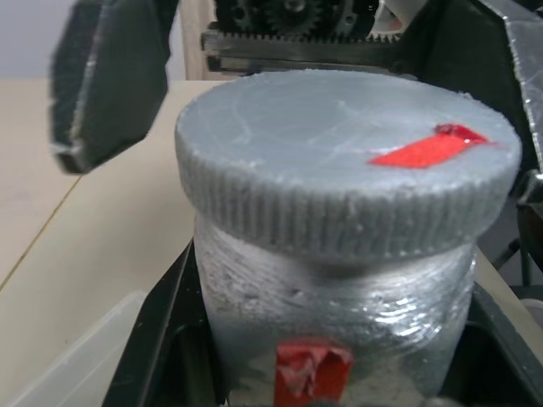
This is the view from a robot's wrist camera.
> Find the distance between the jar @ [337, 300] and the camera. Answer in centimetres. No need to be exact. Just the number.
5
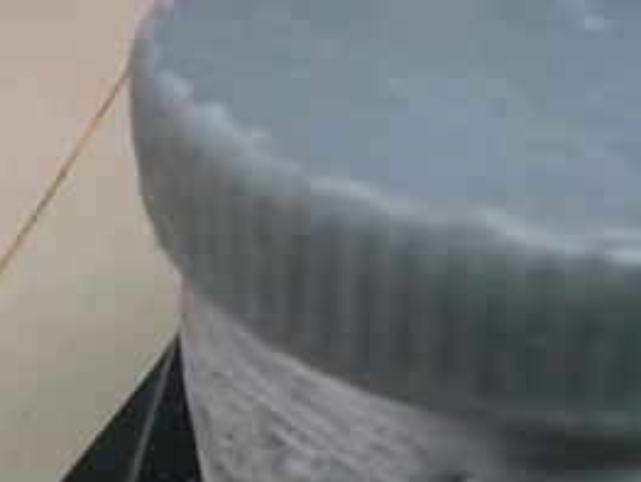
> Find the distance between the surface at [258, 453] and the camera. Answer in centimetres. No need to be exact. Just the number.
6
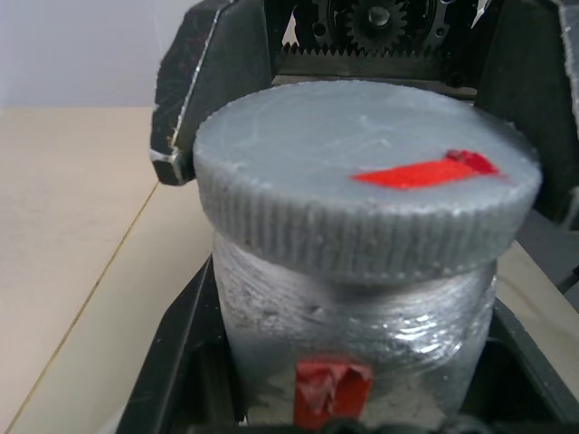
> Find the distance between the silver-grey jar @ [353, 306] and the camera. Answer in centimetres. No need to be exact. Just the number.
5
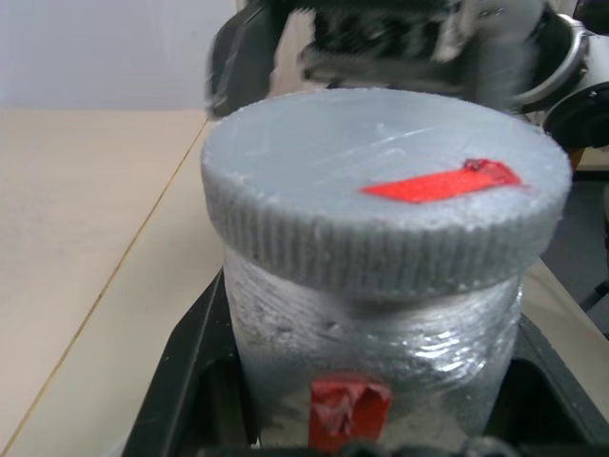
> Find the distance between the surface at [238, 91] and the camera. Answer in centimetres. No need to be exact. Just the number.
11
